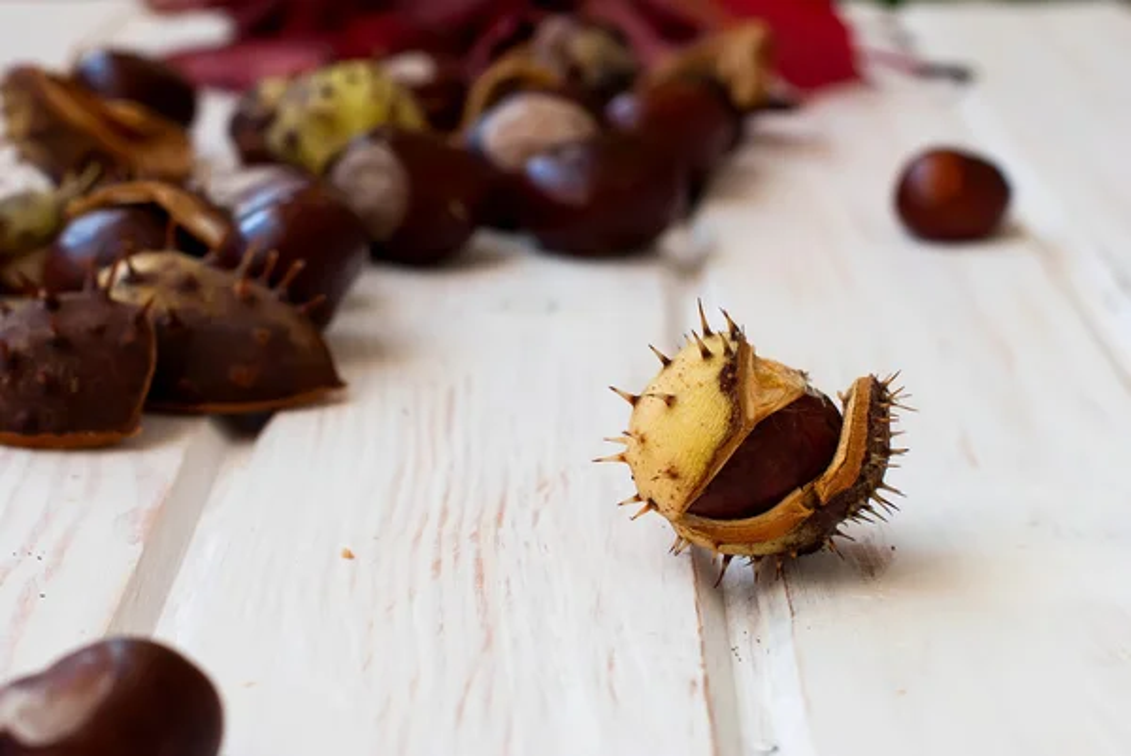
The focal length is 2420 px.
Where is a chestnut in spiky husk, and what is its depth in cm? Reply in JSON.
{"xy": [753, 449], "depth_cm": 37.1}
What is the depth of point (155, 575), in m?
0.387
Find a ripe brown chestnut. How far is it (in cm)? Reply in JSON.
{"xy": [132, 229], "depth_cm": 46.9}
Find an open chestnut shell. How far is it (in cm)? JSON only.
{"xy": [225, 338], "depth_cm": 43.9}
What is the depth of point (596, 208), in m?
0.534
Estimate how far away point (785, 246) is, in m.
0.565
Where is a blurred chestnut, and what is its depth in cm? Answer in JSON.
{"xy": [602, 197], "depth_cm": 53.3}
